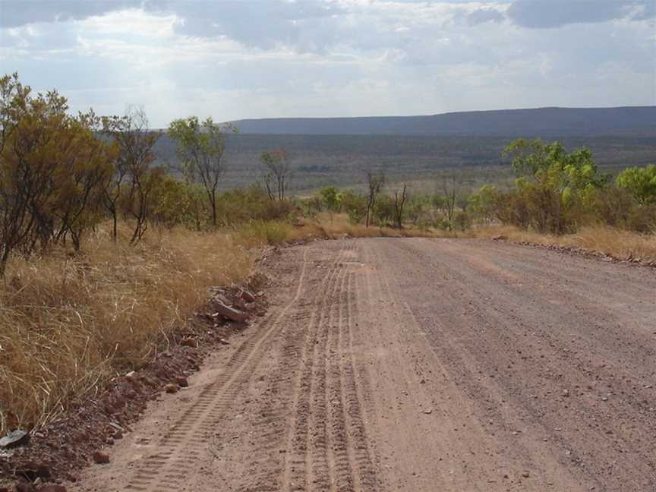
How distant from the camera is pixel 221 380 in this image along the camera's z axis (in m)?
7.84

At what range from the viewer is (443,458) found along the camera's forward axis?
17.6ft

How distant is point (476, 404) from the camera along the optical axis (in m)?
6.49

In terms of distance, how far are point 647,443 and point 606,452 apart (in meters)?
0.35

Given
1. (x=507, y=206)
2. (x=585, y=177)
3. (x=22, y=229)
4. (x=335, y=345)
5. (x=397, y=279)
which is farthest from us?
(x=585, y=177)

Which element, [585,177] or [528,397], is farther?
[585,177]

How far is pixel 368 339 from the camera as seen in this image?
30.2 ft

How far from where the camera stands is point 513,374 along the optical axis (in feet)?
24.0

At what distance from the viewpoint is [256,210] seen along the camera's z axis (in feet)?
110

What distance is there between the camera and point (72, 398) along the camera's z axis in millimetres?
6613

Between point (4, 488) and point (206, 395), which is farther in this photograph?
point (206, 395)

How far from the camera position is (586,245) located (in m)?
19.5

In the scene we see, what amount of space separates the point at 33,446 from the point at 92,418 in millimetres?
790

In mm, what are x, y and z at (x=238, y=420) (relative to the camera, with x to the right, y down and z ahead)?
(-759, 1471, 6430)

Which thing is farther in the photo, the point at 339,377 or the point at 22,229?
the point at 22,229

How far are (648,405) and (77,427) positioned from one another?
15.2 ft

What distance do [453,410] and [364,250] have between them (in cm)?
1592

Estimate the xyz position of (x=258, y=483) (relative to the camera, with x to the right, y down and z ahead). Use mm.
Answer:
(-463, 1580, 5074)

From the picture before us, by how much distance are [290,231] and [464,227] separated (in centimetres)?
2986

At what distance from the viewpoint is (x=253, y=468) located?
17.5 feet

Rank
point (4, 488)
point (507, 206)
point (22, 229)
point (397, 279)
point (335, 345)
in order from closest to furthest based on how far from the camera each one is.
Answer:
point (4, 488) → point (335, 345) → point (22, 229) → point (397, 279) → point (507, 206)

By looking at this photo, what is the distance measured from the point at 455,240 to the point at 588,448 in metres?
22.4

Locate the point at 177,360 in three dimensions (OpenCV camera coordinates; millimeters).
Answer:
(-1666, 1263, 8422)
